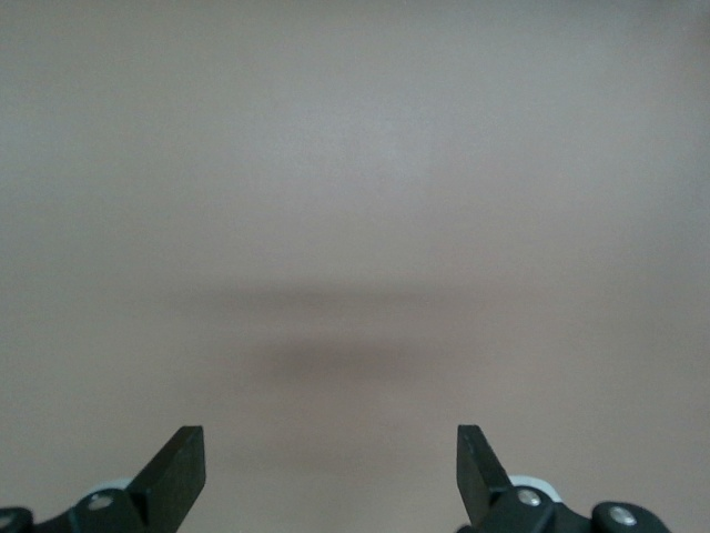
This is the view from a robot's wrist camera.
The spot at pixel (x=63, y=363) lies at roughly 55.1 cm from the camera.
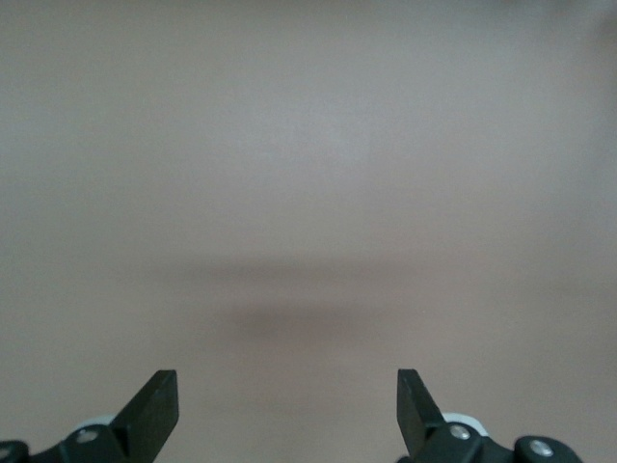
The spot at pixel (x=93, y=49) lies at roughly 52.3 cm from the camera.
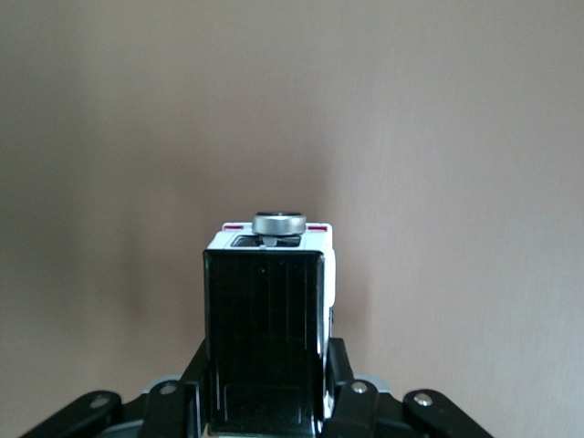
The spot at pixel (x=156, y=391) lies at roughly 11.4 cm from the camera.
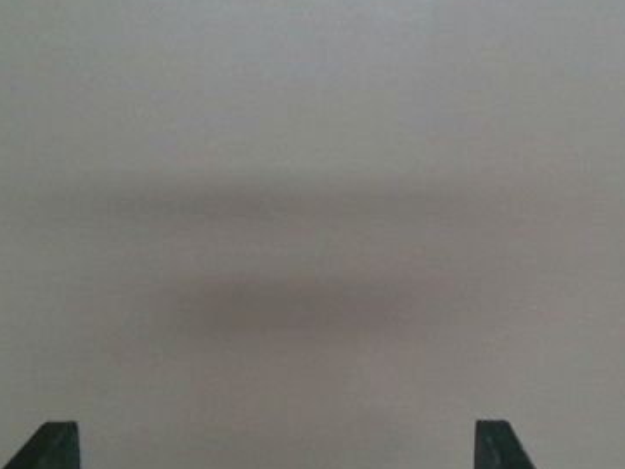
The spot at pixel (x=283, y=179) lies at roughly 53.0 cm from the camera.
